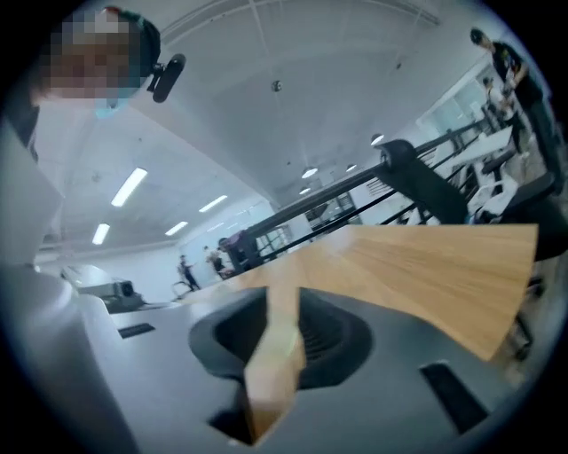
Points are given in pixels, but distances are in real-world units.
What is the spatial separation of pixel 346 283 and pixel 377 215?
7131mm

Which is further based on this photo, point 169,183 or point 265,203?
point 265,203

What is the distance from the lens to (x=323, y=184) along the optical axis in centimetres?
615.7

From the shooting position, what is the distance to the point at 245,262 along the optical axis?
1.067m

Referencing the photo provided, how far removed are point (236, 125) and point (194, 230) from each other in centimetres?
507.3

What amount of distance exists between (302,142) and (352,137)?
7.924 feet

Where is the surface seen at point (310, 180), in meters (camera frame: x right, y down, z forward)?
(1.237, -2.170, 6.362)

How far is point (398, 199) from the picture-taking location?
196.39 inches

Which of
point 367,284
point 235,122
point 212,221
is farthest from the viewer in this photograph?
point 212,221

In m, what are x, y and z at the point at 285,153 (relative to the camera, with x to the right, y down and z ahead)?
(0.008, -2.428, 4.289)

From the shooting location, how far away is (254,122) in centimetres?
260.4

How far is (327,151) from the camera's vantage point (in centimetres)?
513.0

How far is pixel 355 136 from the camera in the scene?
4523mm

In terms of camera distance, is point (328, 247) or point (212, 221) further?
point (212, 221)

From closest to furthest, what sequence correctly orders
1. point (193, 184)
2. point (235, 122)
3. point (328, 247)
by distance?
point (328, 247) < point (235, 122) < point (193, 184)

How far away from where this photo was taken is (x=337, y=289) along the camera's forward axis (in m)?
0.231

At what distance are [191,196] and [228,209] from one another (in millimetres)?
1647

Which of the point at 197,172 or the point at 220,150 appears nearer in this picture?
the point at 220,150

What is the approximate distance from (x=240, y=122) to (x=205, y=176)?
2.221 metres

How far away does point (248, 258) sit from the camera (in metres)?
0.924

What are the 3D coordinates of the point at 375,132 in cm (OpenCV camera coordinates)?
(337.1, -341.7, 382.6)

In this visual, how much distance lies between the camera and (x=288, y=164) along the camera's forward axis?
500.7 centimetres

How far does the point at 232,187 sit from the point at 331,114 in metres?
4.366
